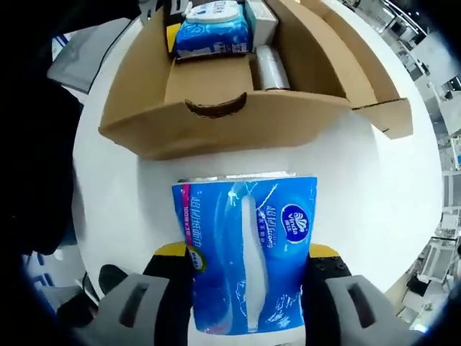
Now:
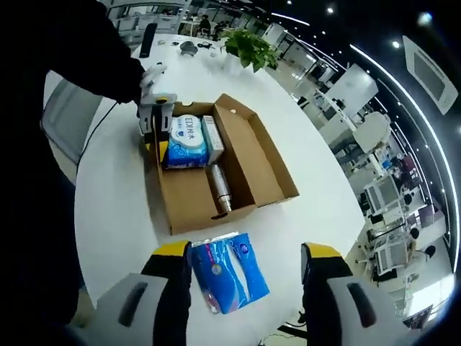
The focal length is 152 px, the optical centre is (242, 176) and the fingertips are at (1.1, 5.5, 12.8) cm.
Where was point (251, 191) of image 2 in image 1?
[337, 74]
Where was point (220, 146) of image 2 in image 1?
[269, 17]
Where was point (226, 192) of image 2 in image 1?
[280, 84]
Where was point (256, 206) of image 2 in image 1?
[347, 105]
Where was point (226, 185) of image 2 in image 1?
[281, 74]
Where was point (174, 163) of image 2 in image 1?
[187, 47]
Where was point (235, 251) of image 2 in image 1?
[261, 227]
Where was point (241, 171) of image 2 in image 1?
[313, 42]
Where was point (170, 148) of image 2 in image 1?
[180, 30]
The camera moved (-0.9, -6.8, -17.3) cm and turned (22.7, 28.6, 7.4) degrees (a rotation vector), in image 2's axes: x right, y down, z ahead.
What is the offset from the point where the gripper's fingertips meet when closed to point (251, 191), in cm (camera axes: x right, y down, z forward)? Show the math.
Same point in image 1: (337, 74)
Lens distortion: too large to triangulate
Depth by eye: about 28.3 cm
Right of the camera: about 1.8 cm
Down from the camera: about 2.7 cm
Offset = (right, down, depth) - fingertips = (1.8, 2.7, 28.3) - (1.1, 5.5, 12.8) = (0.7, -2.8, 15.5) cm
Between the fingers? no
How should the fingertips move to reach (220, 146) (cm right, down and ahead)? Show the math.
Same point in image 1: (269, 17)
Lens distortion: too large to triangulate
Depth by eye: about 33.4 cm
Right of the camera: about -5.0 cm
Down from the camera: about -6.7 cm
Offset = (right, down, depth) - fingertips = (-5.0, -6.7, 33.4) - (1.1, 5.5, 12.8) = (-6.1, -12.2, 20.6) cm
Between the fingers? no
